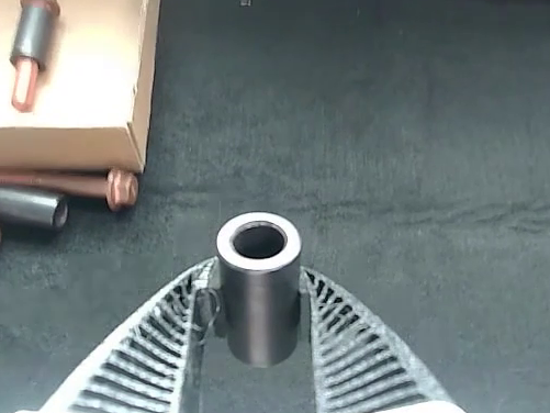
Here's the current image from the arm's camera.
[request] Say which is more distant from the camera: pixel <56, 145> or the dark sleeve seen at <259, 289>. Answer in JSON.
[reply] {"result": "pixel <56, 145>"}
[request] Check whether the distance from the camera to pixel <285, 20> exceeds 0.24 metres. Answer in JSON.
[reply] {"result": true}
